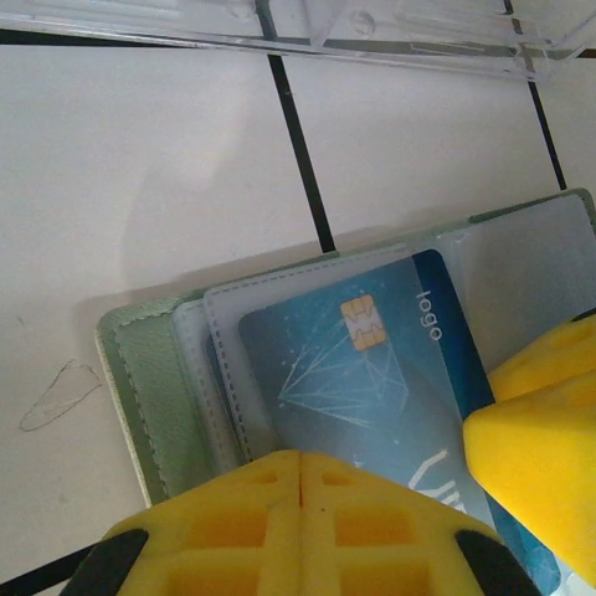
For the fingers to line up with the card holder at (148,373), the hand should shift 0.028 m left.
Along the tool axis, the card holder at (148,373) sits beyond the tool tip by 0.009 m.
The up/down move of the end effector in its own frame that lines it up with the card holder at (148,373) is 0.018 m up.
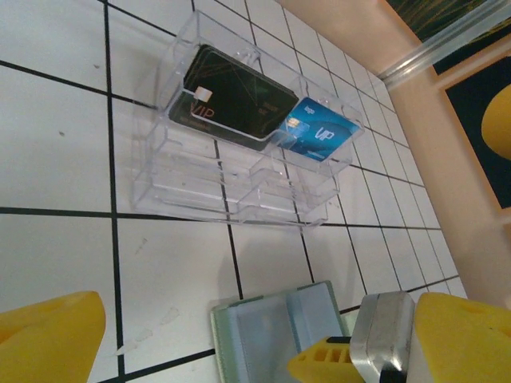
For the fingers to line up with the black card at (231,100), the hand should shift 0.018 m left.
Along the tool axis, the blue card at (322,136) sits beyond the tool tip by 0.226 m.
The up/down move of the end effector in its own frame that lines it up with the holder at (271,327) is 0.139 m down.
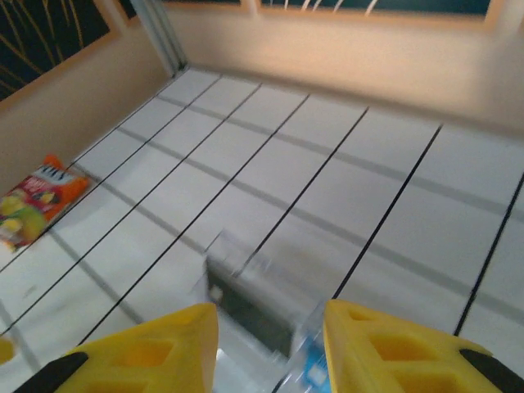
For the fingers to line up with the dark card at (255,307), the hand should shift 0.007 m left.
Along the tool axis, the dark card at (255,307) sits beyond the tool tip by 0.102 m.
